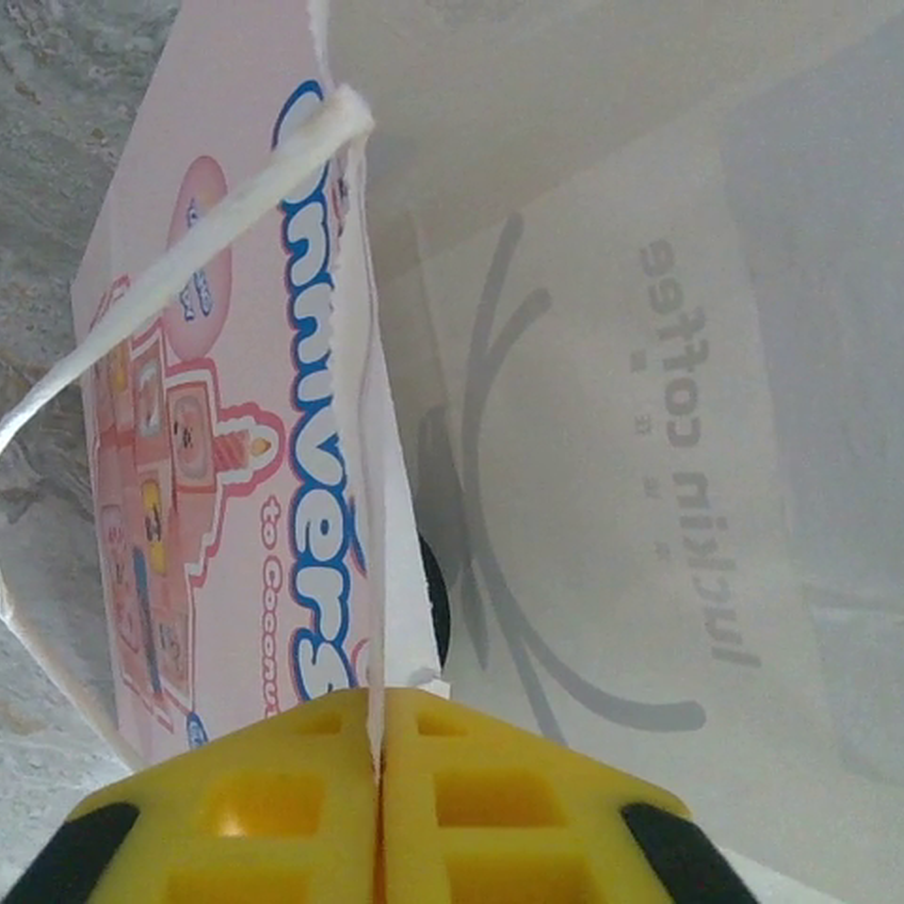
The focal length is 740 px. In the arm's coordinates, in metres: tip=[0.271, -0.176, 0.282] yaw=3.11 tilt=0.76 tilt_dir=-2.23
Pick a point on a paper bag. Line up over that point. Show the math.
Paper bag: pixel (665, 230)
Going straight down, the gripper lands at: (186, 651)
Offset right in the picture ≈ 0.098 m
Offset up in the picture ≈ 0.101 m
Picture right, in the arm's axes = (cos(yaw), sin(yaw)) = (cos(3.11), sin(3.11)) = (-1.000, 0.032)
Picture up, in the arm's axes = (-sin(yaw), cos(yaw)) = (-0.032, -1.000)
Move = offset right × picture right + offset up × picture up = 0.098 × (-1.000, 0.032) + 0.101 × (-0.032, -1.000) = (-0.101, -0.098) m
New position = tip + move = (0.271, -0.176) + (-0.101, -0.098) = (0.170, -0.274) m
Distance to move = √((-0.101)² + (-0.098)²) = 0.141 m
Already lined up (within 0.02 m)? 0.141 ≥ 0.02, so no
